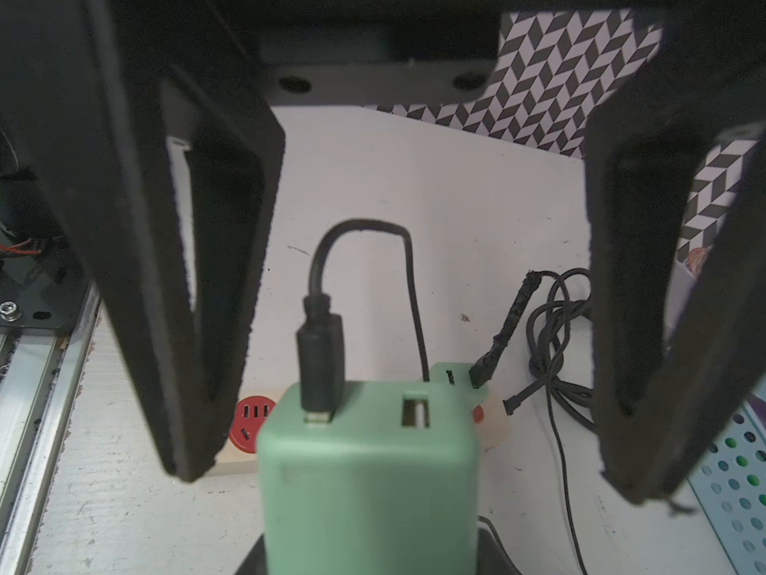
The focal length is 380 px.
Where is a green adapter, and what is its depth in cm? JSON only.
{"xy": [368, 479], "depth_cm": 6.7}
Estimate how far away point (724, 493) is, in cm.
33.5
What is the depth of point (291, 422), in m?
0.071
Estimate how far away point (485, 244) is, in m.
0.473
